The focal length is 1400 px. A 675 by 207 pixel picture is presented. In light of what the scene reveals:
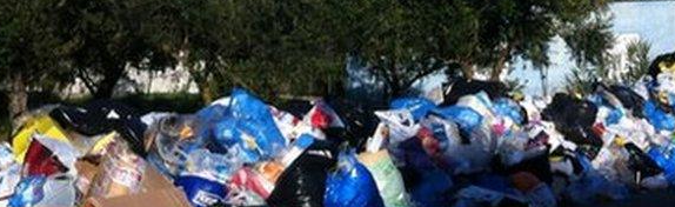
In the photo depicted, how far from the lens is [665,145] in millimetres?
20454

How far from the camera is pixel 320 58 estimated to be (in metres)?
20.8

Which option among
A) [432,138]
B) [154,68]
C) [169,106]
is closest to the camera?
[432,138]

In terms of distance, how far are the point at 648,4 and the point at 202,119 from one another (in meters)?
30.7

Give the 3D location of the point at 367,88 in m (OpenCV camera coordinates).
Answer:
(0.68, -0.34, 31.88)

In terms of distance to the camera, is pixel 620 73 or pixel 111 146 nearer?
pixel 111 146

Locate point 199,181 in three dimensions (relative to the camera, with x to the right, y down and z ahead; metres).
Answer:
(-1.12, 0.63, 11.31)

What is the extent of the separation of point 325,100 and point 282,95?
5.08 meters

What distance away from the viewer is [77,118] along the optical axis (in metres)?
12.0

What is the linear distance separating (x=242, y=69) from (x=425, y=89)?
1274cm

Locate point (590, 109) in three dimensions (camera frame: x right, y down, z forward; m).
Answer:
(3.58, 0.09, 19.65)

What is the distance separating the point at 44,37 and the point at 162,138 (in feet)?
18.2

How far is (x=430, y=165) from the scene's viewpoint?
14.6 metres

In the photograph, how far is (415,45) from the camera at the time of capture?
2352 centimetres

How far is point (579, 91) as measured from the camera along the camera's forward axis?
28004 mm

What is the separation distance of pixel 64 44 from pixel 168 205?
28.3 feet

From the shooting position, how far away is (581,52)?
35.6 m

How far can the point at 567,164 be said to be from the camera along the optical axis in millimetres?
16854

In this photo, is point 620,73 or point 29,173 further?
point 620,73

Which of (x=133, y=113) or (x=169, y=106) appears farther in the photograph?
(x=169, y=106)

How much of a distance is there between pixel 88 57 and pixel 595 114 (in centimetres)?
741

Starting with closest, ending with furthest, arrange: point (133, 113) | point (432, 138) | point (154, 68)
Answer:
point (133, 113) < point (432, 138) < point (154, 68)

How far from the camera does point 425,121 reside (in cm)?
1585
